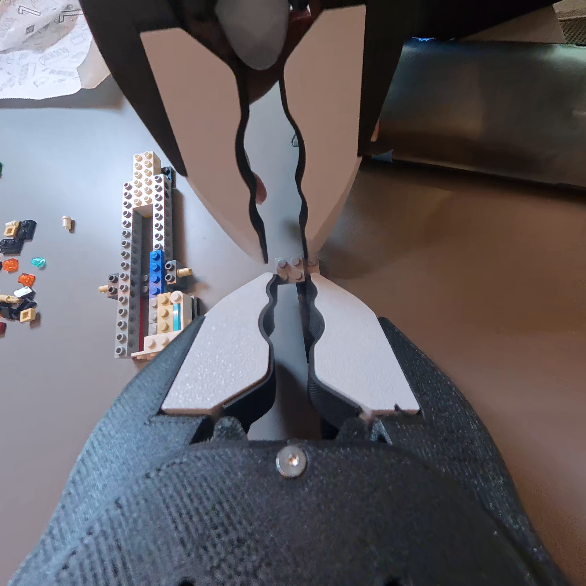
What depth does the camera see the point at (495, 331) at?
0.134 metres.
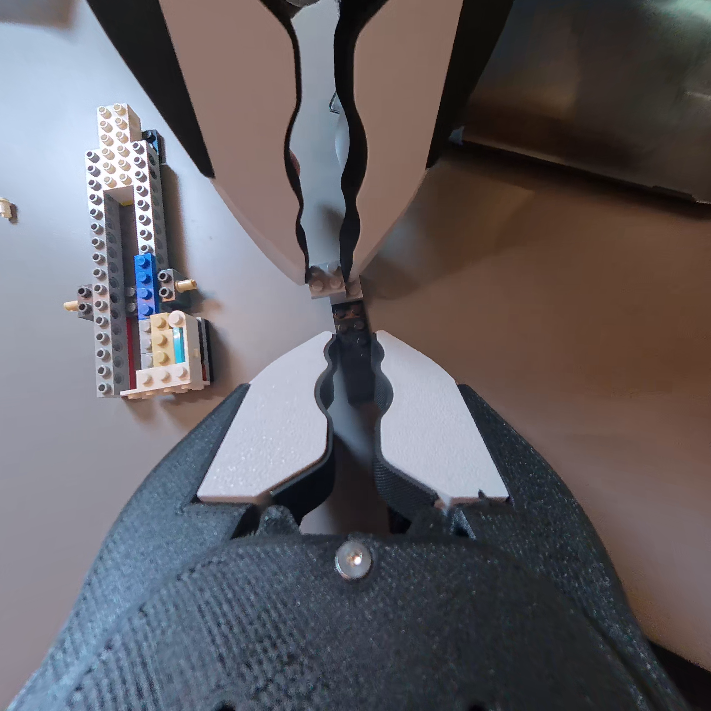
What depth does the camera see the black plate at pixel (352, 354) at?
0.144 metres.
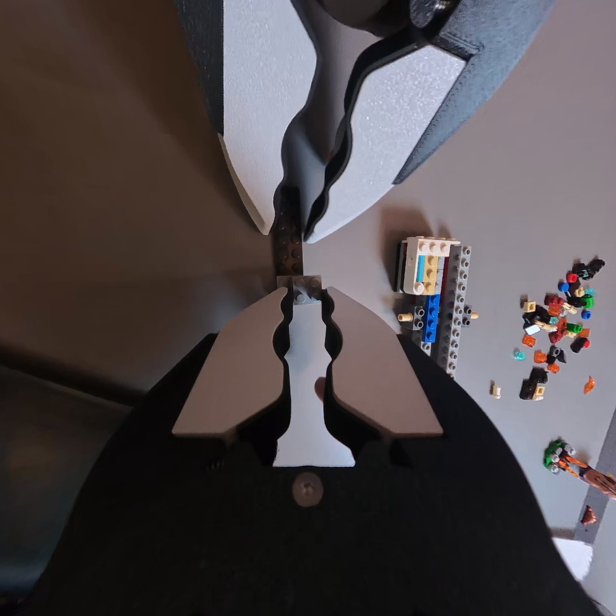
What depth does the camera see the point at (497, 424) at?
0.227 metres.
